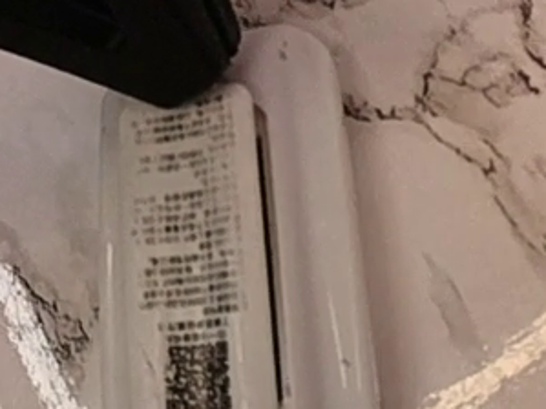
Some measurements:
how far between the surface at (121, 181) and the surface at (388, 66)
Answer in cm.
Approximately 6.6 cm

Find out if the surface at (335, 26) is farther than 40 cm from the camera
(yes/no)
No

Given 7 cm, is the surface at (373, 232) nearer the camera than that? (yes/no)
No

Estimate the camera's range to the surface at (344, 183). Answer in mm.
Approximately 107 mm

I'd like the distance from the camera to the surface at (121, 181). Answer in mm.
Approximately 106 mm

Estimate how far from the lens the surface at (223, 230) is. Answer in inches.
Approximately 3.9 in

